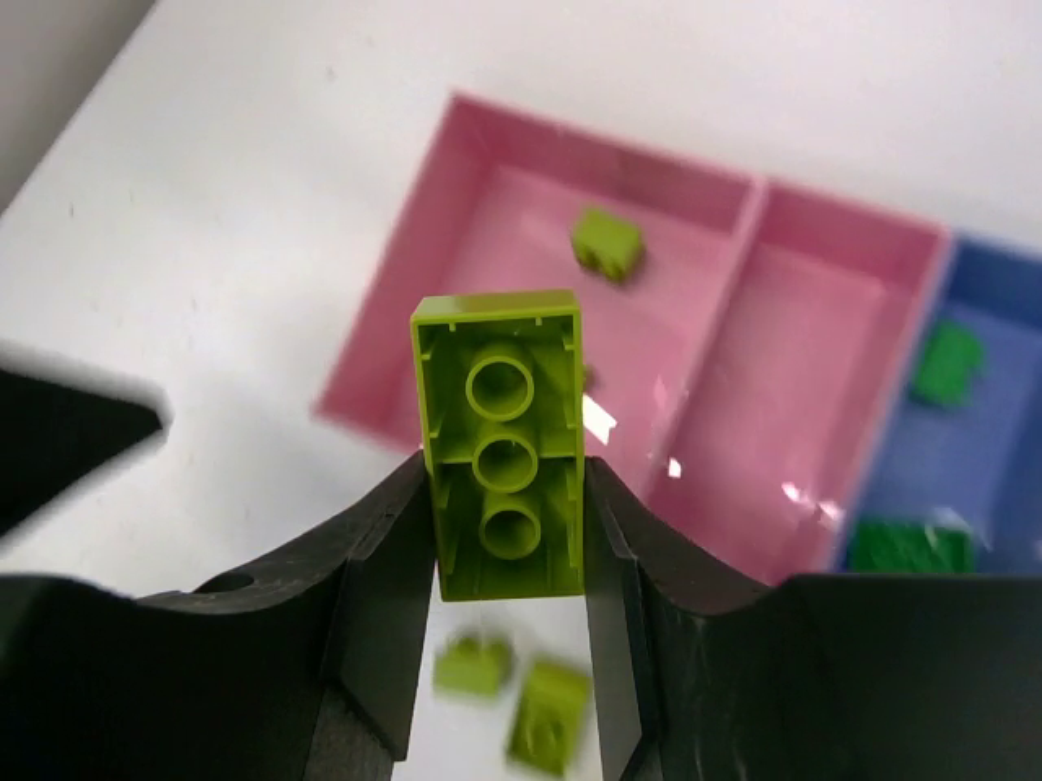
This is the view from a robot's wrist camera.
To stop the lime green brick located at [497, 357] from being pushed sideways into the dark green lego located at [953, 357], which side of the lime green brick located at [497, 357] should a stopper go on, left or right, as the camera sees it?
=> right
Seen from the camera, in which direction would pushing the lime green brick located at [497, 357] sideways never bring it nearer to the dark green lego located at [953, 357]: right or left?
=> left
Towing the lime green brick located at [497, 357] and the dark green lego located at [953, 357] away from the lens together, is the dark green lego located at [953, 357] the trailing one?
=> no
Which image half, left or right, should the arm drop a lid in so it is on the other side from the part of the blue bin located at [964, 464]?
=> left
